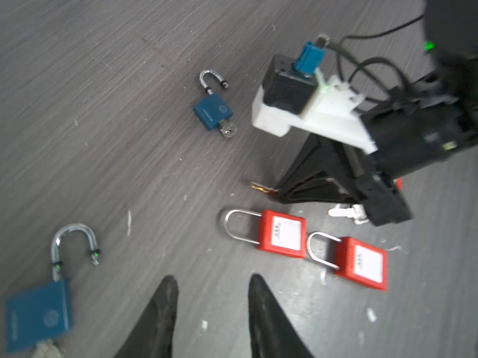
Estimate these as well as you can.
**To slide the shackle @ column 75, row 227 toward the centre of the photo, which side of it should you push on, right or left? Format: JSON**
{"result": "left"}

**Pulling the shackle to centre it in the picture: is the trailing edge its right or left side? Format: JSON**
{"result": "left"}

